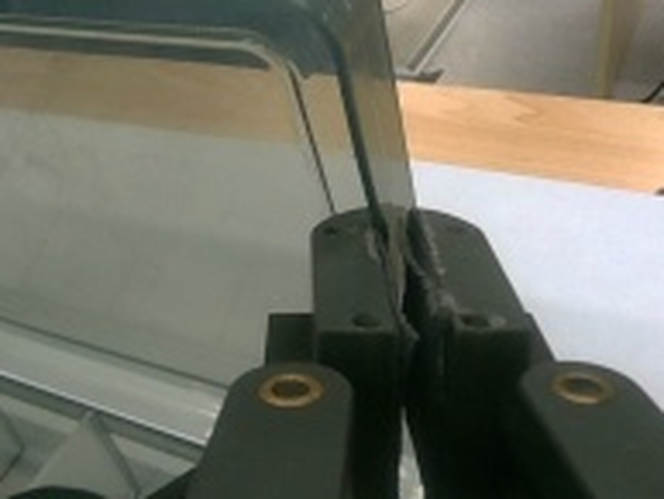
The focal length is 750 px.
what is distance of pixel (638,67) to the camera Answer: Depth: 166 cm.
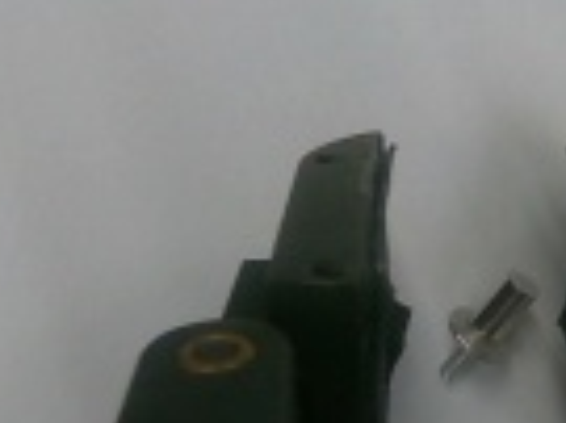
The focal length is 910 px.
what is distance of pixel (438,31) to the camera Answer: Depth: 13 cm.
